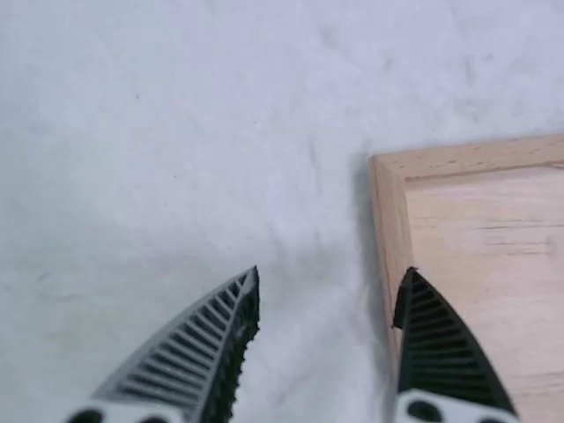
Input: In this photo, does the spot at <456, 205> lie less than 4 inches from the point the shot was taken from? Reply YES or NO.
Output: NO
Input: How far off is the spot at <360, 240> from whoever took this picture? Answer in inches.
Output: 5.8
Input: For the spot at <222, 237> and the spot at <223, 352>, whose distance to the camera is larger?
Output: spot at <222, 237>
